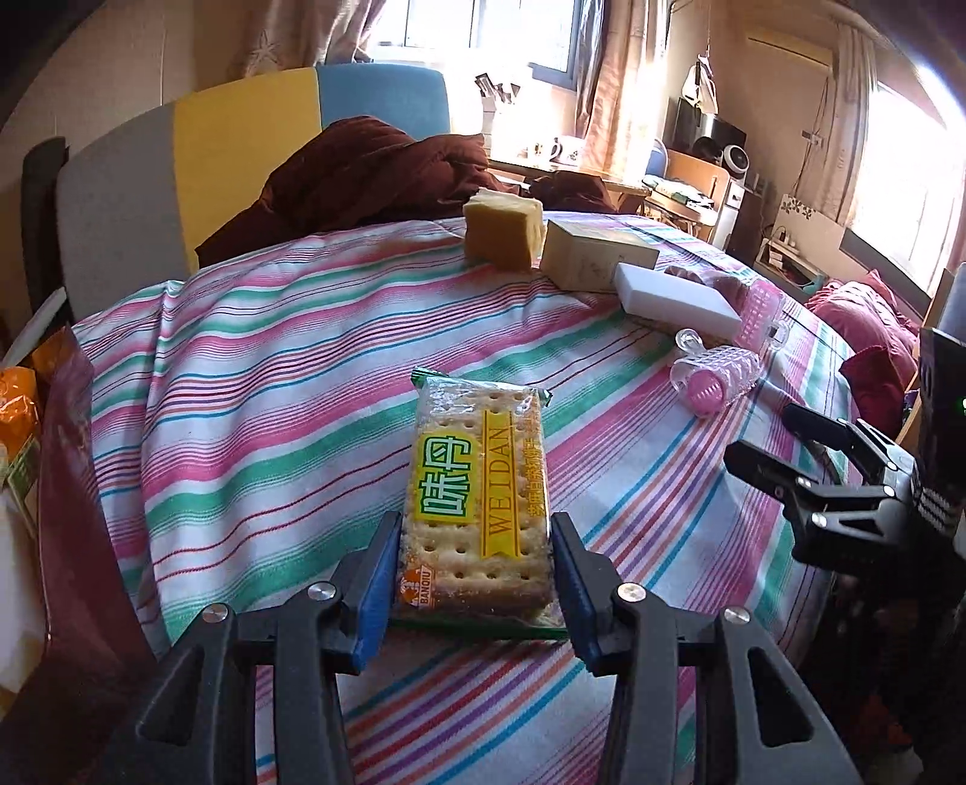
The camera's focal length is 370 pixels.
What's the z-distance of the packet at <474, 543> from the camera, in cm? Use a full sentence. The camera is separated from the packet at <474, 543> by 10.5 cm.
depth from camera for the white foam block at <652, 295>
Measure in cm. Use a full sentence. The distance between the lens and the white foam block at <652, 295> is 22.7 cm.
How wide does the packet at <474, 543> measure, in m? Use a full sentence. The width across the packet at <474, 543> works out to 0.045 m.
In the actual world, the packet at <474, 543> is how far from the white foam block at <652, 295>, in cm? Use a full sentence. A straight line from the packet at <474, 543> to the white foam block at <652, 295> would be 21.4 cm long.
